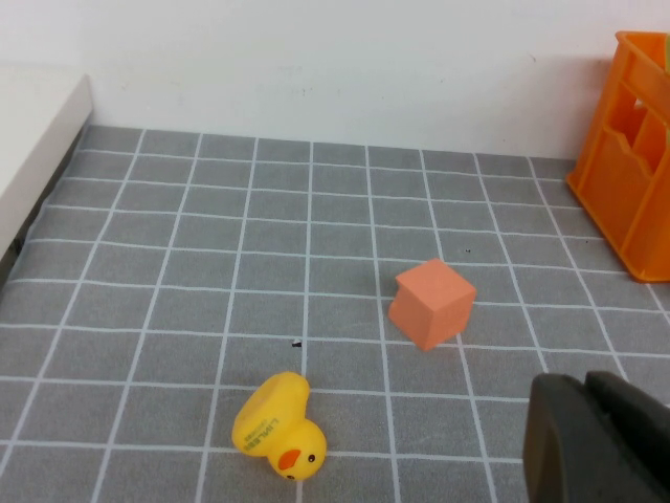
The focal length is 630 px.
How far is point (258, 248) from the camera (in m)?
0.461
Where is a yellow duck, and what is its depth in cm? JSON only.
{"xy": [270, 427], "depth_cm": 30.2}
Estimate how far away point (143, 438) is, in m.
0.335
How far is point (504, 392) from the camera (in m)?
0.377
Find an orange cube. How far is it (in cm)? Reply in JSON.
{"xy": [431, 308], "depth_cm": 37.4}
